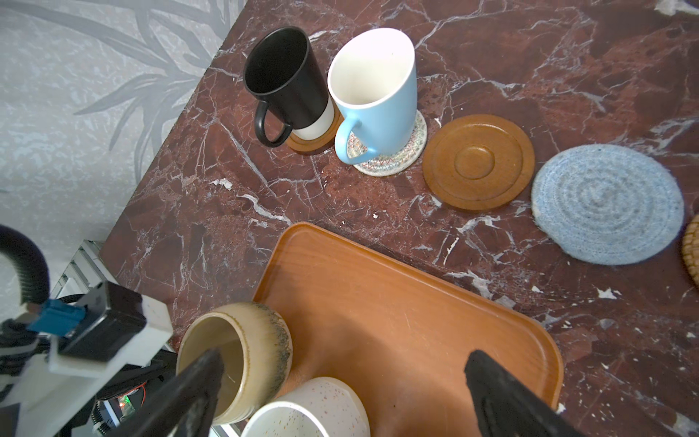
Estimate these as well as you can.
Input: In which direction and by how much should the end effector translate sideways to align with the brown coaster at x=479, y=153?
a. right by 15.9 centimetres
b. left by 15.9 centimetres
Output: a.
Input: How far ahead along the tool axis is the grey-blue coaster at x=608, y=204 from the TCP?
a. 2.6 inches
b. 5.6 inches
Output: b.
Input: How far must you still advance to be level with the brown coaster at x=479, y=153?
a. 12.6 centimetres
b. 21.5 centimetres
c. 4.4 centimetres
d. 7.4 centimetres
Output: b.
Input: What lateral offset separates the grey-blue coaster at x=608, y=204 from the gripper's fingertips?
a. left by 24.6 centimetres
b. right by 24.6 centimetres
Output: b.
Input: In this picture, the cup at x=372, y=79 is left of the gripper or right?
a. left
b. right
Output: b.
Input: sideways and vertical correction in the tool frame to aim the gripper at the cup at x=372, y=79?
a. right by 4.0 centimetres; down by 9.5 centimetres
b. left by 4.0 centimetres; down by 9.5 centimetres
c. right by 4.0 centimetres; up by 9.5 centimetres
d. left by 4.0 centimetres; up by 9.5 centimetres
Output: c.
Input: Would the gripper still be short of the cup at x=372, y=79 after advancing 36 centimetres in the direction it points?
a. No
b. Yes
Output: a.
